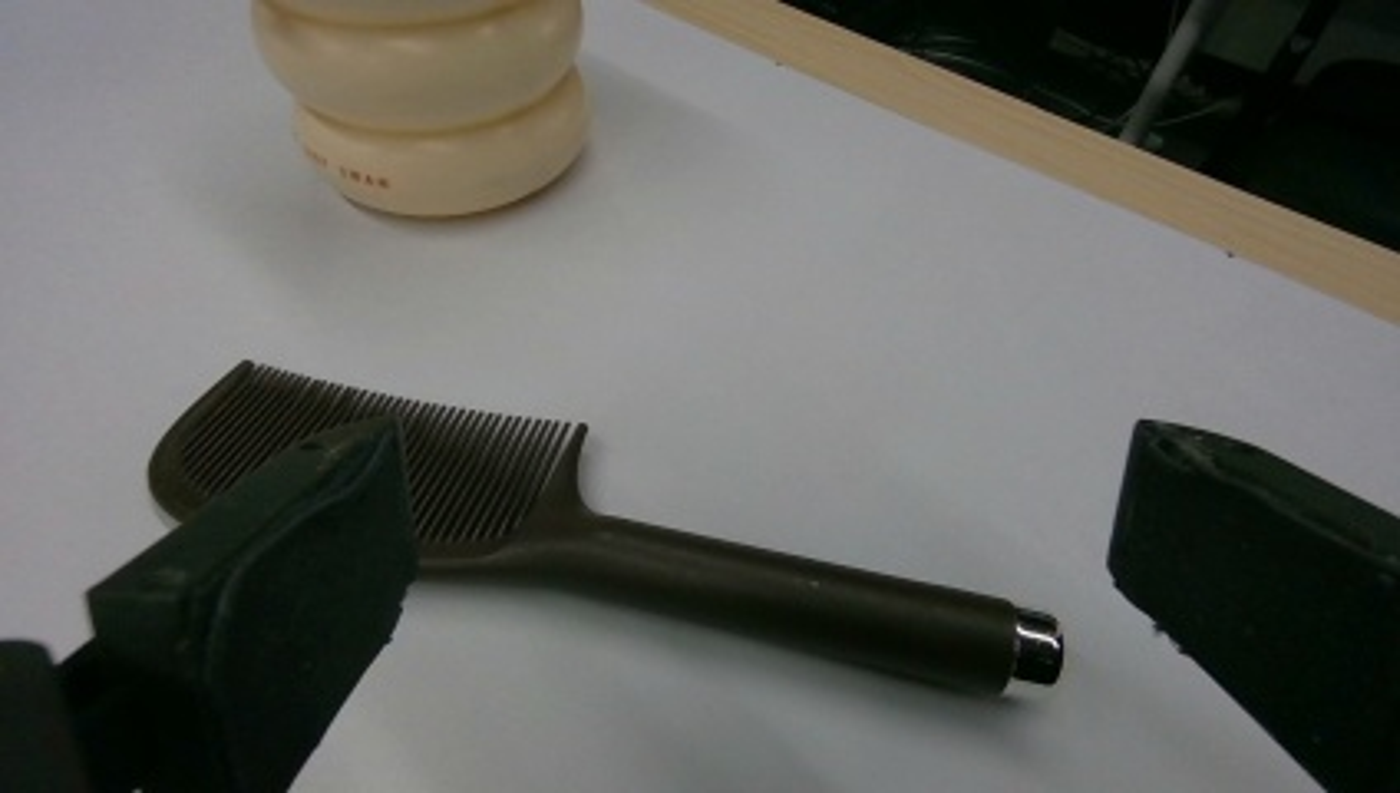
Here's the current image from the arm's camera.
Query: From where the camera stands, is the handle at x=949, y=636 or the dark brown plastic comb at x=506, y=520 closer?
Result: the handle
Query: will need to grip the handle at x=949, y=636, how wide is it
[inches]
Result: 0.7 inches
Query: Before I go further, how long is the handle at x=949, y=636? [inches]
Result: 4.3 inches
